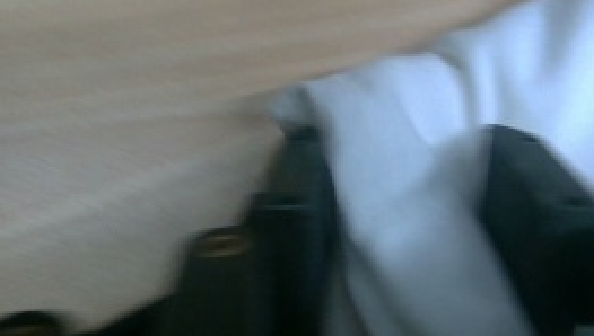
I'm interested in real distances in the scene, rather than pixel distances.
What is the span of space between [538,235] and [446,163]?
2.8 cm

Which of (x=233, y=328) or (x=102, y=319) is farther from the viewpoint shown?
(x=102, y=319)

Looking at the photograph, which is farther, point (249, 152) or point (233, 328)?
point (249, 152)

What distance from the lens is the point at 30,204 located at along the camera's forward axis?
0.105 meters

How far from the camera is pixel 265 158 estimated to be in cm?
11.1

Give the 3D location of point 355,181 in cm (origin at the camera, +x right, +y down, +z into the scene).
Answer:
(1.1, 0.3, 9.3)

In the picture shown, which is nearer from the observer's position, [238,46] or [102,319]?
[102,319]

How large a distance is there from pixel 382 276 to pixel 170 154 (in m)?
0.054

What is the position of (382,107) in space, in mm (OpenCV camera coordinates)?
(18, -12, 98)

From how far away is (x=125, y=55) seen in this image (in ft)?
0.384

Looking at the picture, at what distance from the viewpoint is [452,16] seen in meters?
0.132

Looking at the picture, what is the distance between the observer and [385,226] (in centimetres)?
9.0

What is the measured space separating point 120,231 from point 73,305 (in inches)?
0.62

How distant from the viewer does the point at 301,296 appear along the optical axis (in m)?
0.079

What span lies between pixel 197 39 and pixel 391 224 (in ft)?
0.216

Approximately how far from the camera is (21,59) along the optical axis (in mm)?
114

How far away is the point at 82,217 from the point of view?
105mm

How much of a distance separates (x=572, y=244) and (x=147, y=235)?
80mm

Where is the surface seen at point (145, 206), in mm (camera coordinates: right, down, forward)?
(-31, 8, 107)

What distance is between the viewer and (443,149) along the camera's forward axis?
9.8 centimetres

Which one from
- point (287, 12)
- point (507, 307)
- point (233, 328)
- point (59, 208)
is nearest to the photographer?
point (233, 328)

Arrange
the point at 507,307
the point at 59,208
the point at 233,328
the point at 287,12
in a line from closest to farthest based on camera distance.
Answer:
the point at 233,328
the point at 507,307
the point at 59,208
the point at 287,12

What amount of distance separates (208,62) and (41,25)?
3.7 cm
